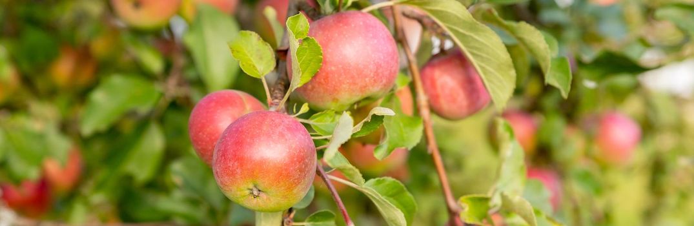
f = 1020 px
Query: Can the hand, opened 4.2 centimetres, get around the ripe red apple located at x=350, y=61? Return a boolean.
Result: False
